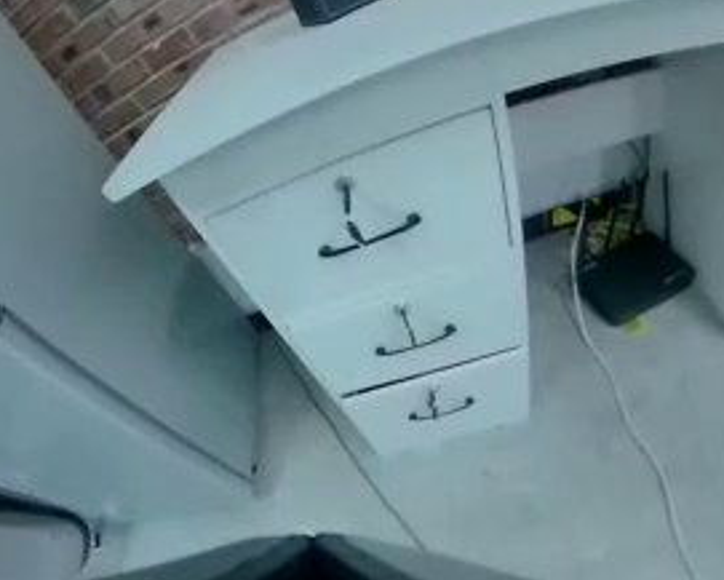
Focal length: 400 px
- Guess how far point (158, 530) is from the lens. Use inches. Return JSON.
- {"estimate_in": 33.5}
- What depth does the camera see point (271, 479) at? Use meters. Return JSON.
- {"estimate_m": 0.862}
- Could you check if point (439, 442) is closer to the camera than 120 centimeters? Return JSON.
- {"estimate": true}
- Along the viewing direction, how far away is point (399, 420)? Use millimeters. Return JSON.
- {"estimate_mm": 705}
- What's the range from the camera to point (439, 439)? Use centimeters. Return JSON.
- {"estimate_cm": 78.6}
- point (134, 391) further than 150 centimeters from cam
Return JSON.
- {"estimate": false}
